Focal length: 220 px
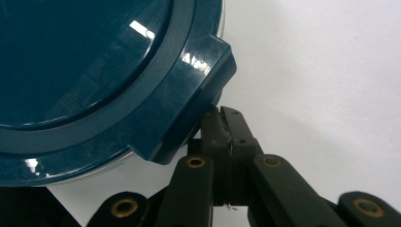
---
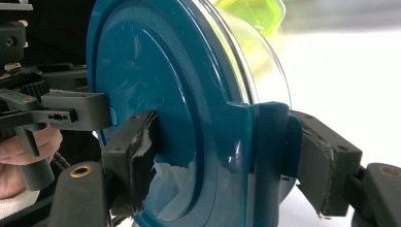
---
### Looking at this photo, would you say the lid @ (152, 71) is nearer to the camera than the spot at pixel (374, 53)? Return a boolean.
True

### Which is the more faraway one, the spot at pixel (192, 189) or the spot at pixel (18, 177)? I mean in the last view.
The spot at pixel (18, 177)

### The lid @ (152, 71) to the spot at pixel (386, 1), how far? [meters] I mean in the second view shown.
0.23 metres

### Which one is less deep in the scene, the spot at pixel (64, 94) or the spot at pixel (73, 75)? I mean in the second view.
The spot at pixel (64, 94)

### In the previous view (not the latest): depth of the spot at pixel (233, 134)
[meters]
0.08 metres

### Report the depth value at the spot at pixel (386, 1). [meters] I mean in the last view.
0.20 metres

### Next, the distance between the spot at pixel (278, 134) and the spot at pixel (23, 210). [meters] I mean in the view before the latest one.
0.17 metres

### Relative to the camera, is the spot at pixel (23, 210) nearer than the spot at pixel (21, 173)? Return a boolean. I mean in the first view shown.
False

